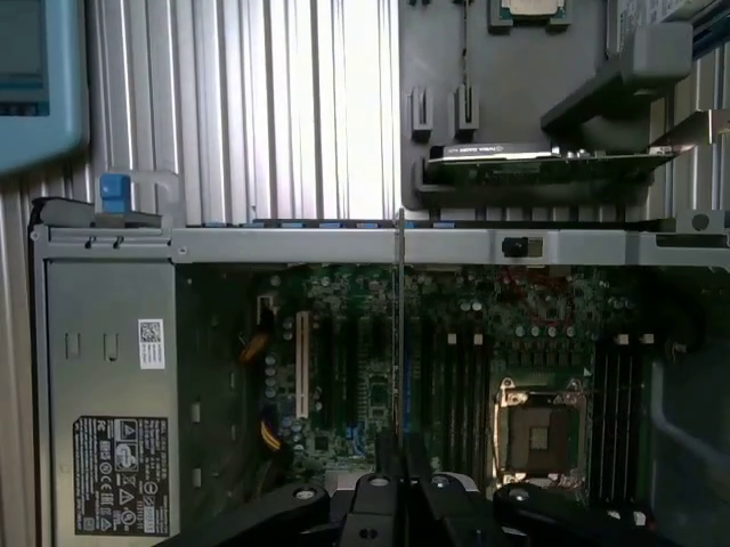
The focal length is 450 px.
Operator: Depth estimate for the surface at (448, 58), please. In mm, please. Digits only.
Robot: 368
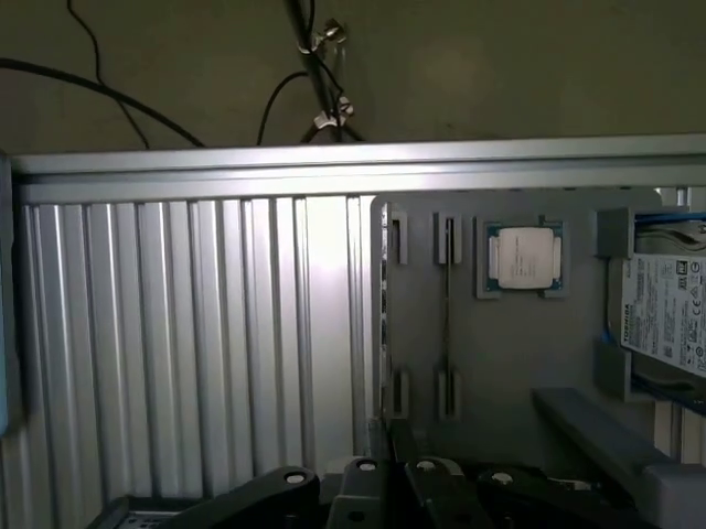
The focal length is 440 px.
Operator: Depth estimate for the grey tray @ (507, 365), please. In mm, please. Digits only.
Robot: 313
